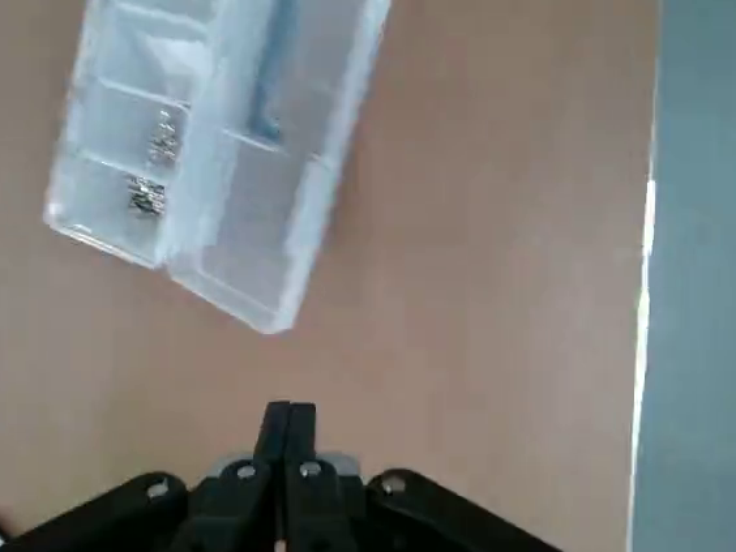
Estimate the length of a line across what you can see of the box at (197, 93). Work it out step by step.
True size ~ 20.9 cm
Edges: (76, 59), (350, 137)
Apparent size = sqrt((350 - 76)**2 + (137 - 59)**2) = 285 px
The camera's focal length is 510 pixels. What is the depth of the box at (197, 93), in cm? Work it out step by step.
Distance from the camera = focal length * true size / apparent size = 510 * 20.9 / 285 = 37.4 cm
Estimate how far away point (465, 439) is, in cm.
40.1
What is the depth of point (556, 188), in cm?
36.3
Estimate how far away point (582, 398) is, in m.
0.37
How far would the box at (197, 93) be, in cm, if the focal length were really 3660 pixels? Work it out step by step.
Distance from the camera = focal length * true size / apparent size = 3660 * 20.9 / 285 = 268.4 cm
